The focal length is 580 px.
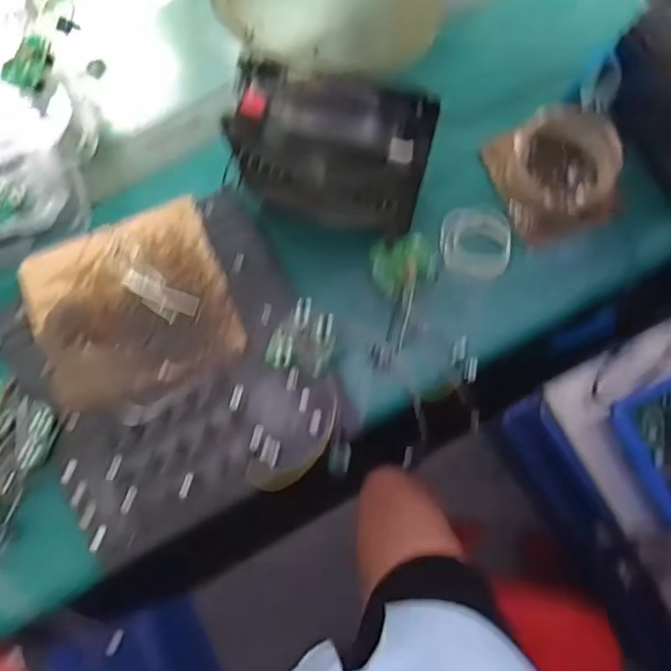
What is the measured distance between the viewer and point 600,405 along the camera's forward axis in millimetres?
665

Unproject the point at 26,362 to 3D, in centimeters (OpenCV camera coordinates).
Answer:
(-26.3, 2.3, 49.4)

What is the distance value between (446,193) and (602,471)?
0.38 metres

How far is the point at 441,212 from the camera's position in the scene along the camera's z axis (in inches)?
20.09

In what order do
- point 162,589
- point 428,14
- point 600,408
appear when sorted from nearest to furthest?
point 428,14 < point 600,408 < point 162,589

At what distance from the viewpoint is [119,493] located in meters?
0.46

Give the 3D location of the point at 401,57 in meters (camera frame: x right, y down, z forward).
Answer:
(0.054, -0.227, 0.474)

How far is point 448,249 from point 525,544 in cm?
65.1

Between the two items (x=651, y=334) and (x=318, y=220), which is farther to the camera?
(x=651, y=334)

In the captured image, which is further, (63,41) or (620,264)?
(63,41)

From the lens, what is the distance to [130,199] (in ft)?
1.71

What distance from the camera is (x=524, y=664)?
465mm

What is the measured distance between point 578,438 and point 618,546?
13.4 cm

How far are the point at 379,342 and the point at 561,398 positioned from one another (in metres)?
0.31

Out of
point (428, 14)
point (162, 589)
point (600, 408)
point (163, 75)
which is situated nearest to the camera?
point (428, 14)

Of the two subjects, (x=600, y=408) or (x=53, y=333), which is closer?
(x=53, y=333)

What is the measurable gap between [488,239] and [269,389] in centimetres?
22.9

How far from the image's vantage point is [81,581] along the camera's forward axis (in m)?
0.47

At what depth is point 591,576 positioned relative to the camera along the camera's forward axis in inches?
30.54

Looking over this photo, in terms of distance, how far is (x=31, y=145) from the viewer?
0.52 metres

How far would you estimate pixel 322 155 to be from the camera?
433 mm

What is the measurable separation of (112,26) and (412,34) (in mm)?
301

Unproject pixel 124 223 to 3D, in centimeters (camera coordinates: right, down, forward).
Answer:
(-18.5, -9.9, 51.0)
